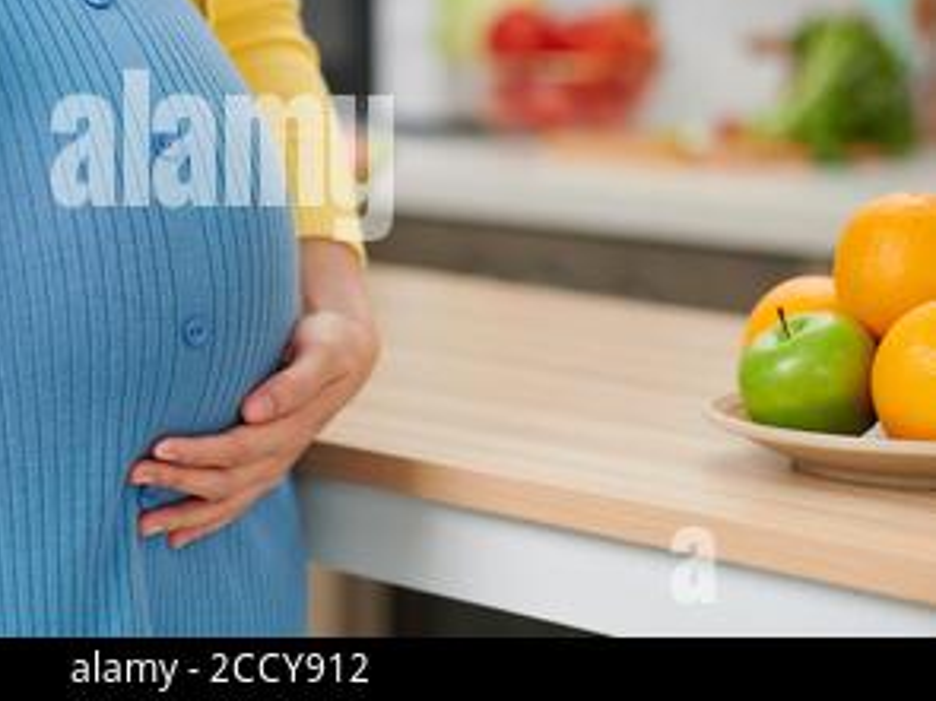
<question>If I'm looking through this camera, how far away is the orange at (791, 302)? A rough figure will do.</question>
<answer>2.0 m</answer>
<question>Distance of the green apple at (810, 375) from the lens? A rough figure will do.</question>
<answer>1.9 m</answer>
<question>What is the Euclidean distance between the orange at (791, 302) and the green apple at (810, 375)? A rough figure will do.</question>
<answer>0.1 m</answer>
